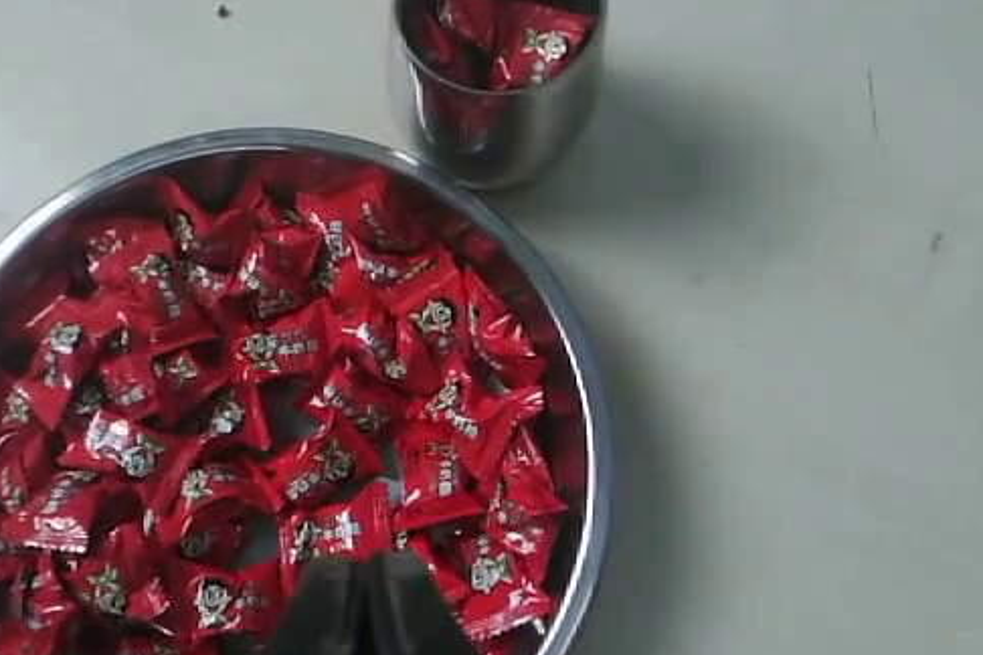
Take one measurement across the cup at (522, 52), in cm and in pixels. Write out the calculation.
Actual size: about 6.4 cm
Edges: (393, 52), (601, 52)
Size in the image = 601 - 393 = 208 px
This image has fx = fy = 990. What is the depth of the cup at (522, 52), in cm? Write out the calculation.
Depth = focal length * actual size / size in the image = 990 * 6.4 / 208 = 30.5 cm
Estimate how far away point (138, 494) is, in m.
0.334
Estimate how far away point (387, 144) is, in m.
0.388
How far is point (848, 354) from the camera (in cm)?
34.8
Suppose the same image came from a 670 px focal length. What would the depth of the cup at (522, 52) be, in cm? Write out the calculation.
Depth = focal length * actual size / size in the image = 670 * 6.4 / 208 = 20.6 cm
